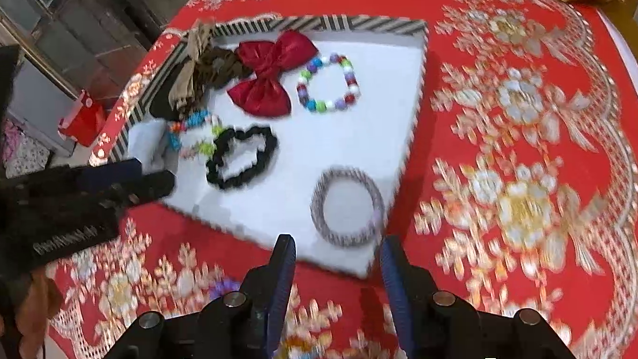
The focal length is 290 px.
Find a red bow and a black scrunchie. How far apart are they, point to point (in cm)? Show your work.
Red bow: at (260, 95), depth ≈ 27.5 cm
Black scrunchie: at (231, 134), depth ≈ 25.3 cm
Offset across the image ≈ 4.6 cm
Depth offset = 27.5 − 25.3 = 2.2 cm
Total distance = √(offset across the image² + depth offset²) = √(4.6² + 2.2²) = 5.1 cm
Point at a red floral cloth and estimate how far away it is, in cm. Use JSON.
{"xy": [531, 200], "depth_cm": 18.6}
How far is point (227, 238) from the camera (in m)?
0.24
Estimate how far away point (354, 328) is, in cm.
18.3
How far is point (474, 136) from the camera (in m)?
0.22
